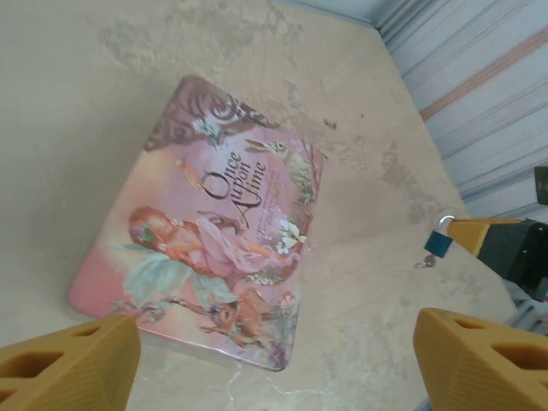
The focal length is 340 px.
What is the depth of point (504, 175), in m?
0.718
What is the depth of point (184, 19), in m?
0.483
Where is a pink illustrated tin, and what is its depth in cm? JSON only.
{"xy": [200, 244], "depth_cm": 27.5}
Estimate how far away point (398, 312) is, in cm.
49.1
